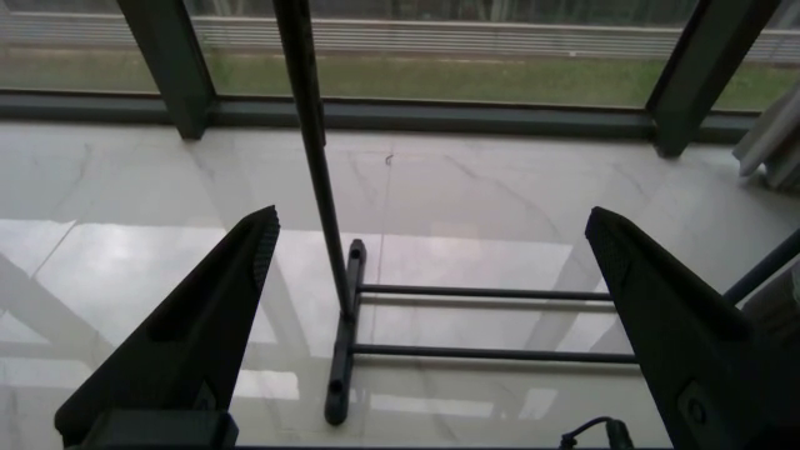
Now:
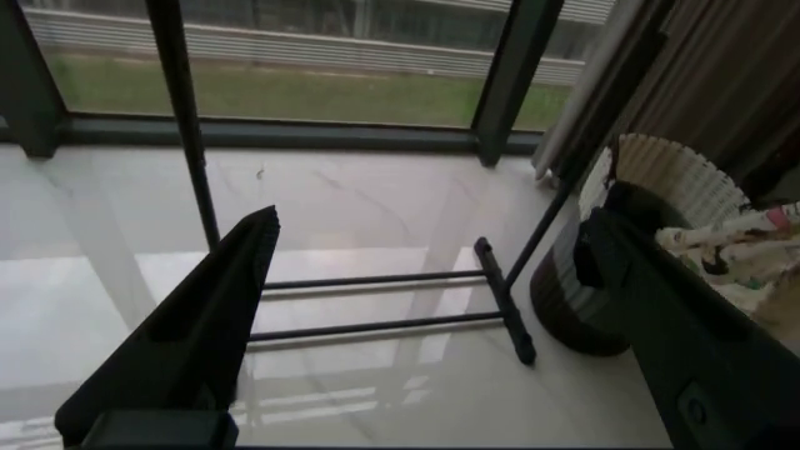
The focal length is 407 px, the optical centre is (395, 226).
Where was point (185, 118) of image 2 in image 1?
[296, 82]
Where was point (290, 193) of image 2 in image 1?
[419, 180]
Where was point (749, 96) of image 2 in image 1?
out of view
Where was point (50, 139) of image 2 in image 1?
[198, 121]
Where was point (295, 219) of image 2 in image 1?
[423, 211]
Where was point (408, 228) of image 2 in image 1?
[557, 230]
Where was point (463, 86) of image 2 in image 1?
[640, 54]
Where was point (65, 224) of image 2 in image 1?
[204, 203]
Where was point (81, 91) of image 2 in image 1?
[229, 76]
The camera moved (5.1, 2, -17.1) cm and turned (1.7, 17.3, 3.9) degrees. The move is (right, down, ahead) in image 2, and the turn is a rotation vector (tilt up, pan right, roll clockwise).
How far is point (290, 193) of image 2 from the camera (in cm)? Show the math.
In image 1: (419, 180)
Lens distortion: small
With the camera's turn undone = (419, 180) rotated by (-1.7, -17.3, -3.9) degrees = (291, 194)
Disparity in x = 291 - 290 = 1 px, too small to triangulate
Depth ~ 132.5 cm
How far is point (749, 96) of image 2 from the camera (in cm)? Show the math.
In image 1: out of view, so can't triangulate
Depth ~ 134.7 cm
